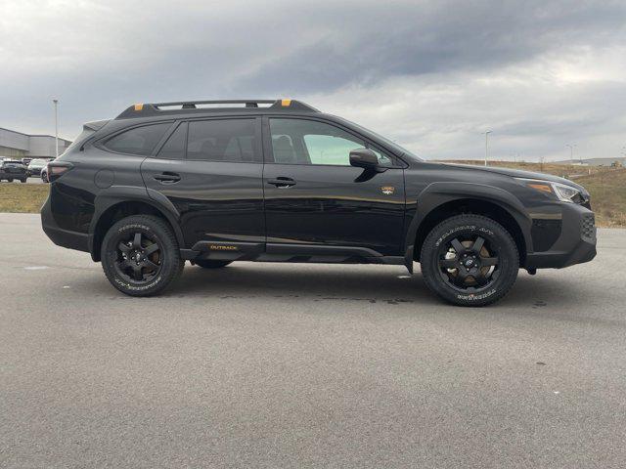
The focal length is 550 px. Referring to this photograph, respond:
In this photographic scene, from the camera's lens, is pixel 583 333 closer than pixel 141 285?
Yes

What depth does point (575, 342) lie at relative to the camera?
3.89 m

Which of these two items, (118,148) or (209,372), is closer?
(209,372)

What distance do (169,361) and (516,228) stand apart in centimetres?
317

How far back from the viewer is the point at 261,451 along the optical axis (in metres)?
2.35

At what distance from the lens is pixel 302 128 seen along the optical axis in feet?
17.3

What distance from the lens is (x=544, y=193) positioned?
4797 mm

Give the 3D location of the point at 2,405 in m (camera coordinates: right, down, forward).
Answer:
(-1.59, 0.87, 2.83)

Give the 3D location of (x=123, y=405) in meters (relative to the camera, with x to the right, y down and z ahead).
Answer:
(-0.96, 0.87, 2.81)

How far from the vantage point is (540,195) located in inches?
189

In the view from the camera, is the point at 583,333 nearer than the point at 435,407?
No

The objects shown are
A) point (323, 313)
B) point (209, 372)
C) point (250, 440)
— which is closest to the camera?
point (250, 440)

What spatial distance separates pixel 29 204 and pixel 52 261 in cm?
1429

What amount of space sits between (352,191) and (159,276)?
2.00 metres

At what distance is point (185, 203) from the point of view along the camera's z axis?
205 inches

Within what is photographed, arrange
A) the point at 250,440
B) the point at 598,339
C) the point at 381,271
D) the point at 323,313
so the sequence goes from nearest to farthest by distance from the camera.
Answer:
1. the point at 250,440
2. the point at 598,339
3. the point at 323,313
4. the point at 381,271

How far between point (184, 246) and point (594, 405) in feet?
12.1

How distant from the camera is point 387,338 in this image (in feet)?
13.0

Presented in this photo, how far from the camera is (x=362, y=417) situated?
2.66 metres

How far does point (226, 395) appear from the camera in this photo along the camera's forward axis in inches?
116

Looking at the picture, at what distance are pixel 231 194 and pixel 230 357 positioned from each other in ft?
6.45

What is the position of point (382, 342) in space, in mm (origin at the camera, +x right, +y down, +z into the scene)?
(490, 758, 3873)

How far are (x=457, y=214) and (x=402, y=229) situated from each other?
55 centimetres
